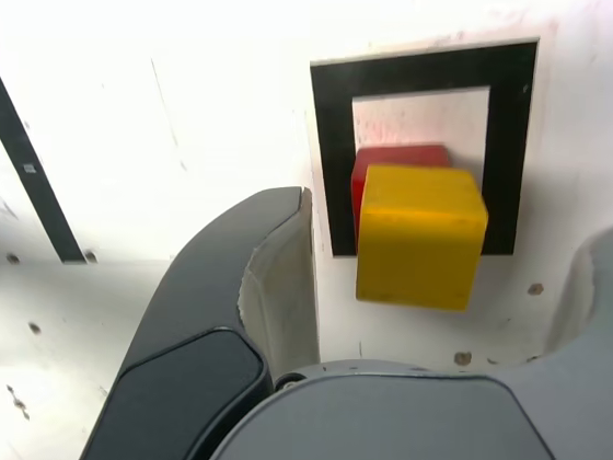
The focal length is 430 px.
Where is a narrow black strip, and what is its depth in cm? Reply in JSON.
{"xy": [18, 142], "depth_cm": 24.9}
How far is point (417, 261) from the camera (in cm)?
14.8
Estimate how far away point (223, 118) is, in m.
0.219
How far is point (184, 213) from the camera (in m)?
0.252
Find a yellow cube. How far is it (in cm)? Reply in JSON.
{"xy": [418, 234], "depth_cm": 14.3}
